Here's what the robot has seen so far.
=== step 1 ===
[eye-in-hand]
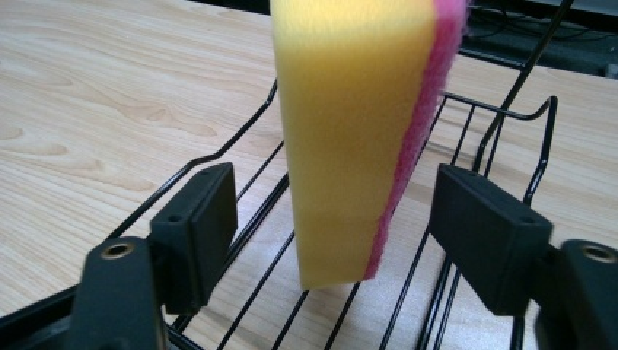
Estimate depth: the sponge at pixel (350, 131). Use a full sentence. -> From where the picture was taken, the sponge at pixel (350, 131) is about 0.064 m away.
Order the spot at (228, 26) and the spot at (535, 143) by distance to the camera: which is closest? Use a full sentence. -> Checking the spot at (228, 26) against the spot at (535, 143), the one with less depth is the spot at (535, 143).
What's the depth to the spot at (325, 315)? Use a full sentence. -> The spot at (325, 315) lies at roughly 0.156 m from the camera.
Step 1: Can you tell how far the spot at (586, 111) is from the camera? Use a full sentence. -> The range from the camera to the spot at (586, 111) is 0.237 m.
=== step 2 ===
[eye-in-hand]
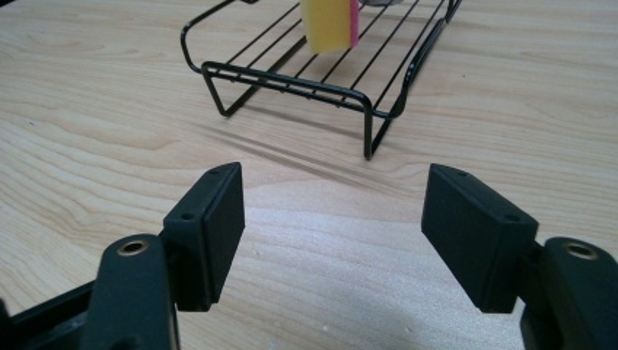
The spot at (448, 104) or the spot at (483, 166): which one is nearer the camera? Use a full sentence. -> From the camera's viewpoint, the closer of the spot at (448, 104) and the spot at (483, 166) is the spot at (483, 166).
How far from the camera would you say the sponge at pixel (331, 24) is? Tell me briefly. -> The sponge at pixel (331, 24) sits 0.185 m from the camera.
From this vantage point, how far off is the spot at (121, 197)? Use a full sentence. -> In this image, the depth of the spot at (121, 197) is roughly 0.189 m.
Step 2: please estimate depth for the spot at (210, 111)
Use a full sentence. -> The spot at (210, 111) lies at roughly 0.234 m from the camera.
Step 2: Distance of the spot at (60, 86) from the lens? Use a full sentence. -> The z-distance from the camera to the spot at (60, 86) is 0.291 m.
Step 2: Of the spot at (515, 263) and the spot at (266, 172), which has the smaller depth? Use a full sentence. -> Comparing the spot at (515, 263) and the spot at (266, 172), the smaller distance from the camera belongs to the spot at (515, 263).
